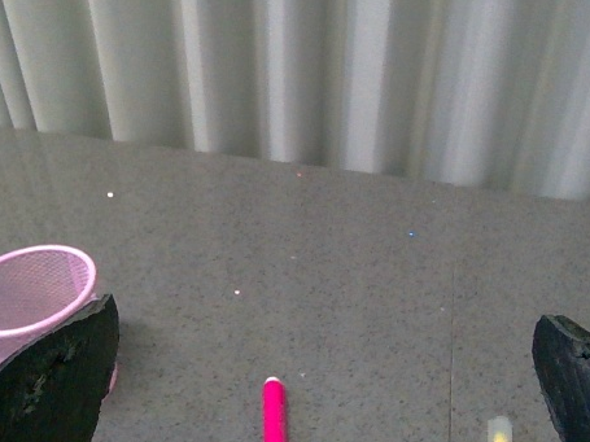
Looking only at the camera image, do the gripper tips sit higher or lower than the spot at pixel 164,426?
higher

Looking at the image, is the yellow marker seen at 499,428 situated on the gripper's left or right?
right

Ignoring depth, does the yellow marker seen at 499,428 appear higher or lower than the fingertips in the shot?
lower

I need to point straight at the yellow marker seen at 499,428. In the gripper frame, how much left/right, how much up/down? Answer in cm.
right 13.9 centimetres; down 23.8 centimetres

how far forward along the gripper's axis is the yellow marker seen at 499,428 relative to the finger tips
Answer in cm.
15.4 centimetres

